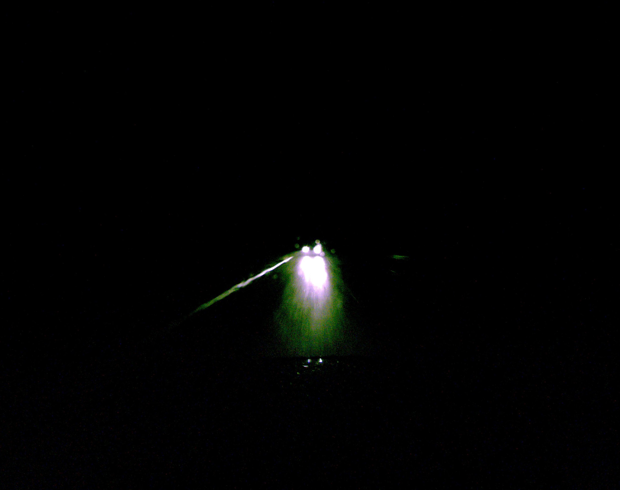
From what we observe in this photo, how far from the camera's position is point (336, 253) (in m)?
30.6

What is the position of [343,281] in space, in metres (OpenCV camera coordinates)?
(1.43, 1.50, 9.54)

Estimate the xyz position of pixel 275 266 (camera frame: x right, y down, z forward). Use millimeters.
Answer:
(-2518, 1344, 15434)

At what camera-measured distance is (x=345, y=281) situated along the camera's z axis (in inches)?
374

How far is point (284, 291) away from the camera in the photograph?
25.5 ft

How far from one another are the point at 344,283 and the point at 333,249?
3215 cm

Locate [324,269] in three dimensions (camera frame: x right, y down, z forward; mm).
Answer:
(834, 1421, 13834)

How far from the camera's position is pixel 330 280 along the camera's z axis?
32.7ft

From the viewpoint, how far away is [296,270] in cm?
1370

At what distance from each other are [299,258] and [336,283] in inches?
568

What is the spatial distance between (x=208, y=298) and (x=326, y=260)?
1441 centimetres

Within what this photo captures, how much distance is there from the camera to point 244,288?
8.52m

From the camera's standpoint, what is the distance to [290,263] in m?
18.5

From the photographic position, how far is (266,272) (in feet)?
41.1

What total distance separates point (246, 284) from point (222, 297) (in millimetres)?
2325

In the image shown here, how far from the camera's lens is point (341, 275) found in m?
11.4
